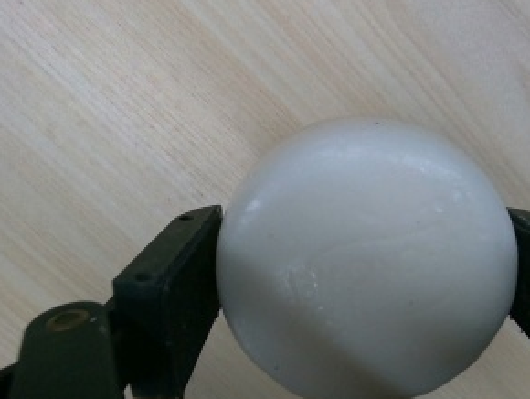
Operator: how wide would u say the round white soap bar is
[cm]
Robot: Maybe 5.7 cm.
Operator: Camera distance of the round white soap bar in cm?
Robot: The round white soap bar sits about 7.0 cm away.
